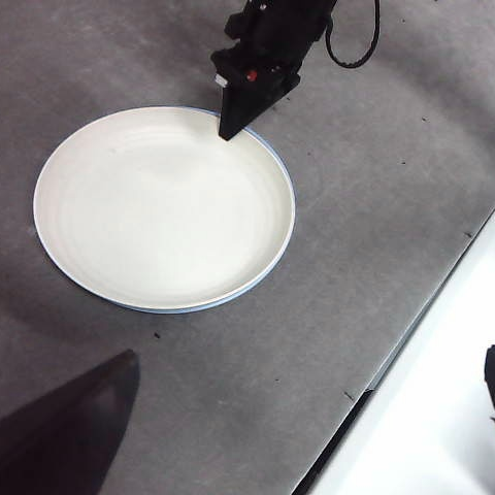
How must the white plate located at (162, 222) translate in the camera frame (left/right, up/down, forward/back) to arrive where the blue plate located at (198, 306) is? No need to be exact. right 4cm, down 7cm, back 4cm
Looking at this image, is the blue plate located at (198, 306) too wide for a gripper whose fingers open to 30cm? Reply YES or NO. NO
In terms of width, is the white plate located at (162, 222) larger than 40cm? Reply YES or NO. NO
